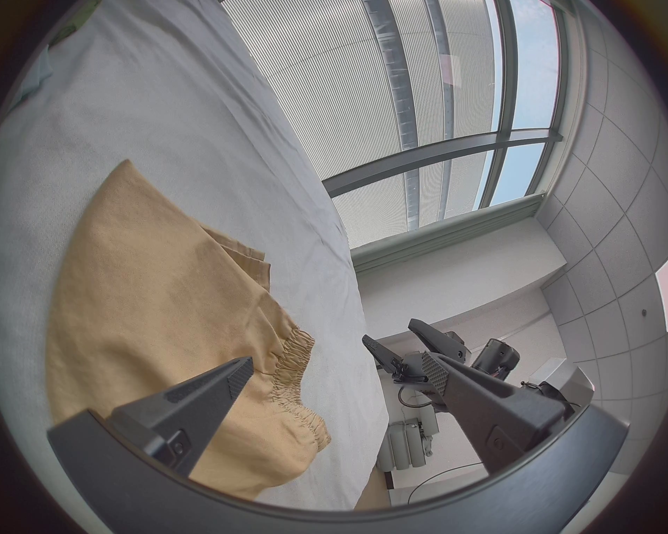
Which is farther from the spot the photo was taken from, the spot at pixel [342, 375] or the spot at pixel [435, 111]?
Answer: The spot at pixel [435, 111]
The spot at pixel [413, 294] — depth?
Answer: 6.0 feet
The spot at pixel [413, 294] and the spot at pixel [377, 236]: distance?
Answer: 2.4 feet
What distance is the spot at pixel [455, 248] from the camera at?
Answer: 6.1 feet
Say how far the spot at pixel [455, 248] is from the spot at pixel [465, 299].
Answer: 2.0 feet
what depth is the spot at pixel [456, 207] at
Answer: 5.4 feet
Please tell me the depth of the spot at pixel [465, 299] as seen from the camera.
Answer: 5.4 feet
For this image, determine the depth of the spot at pixel [377, 236].
Answer: 5.8 feet
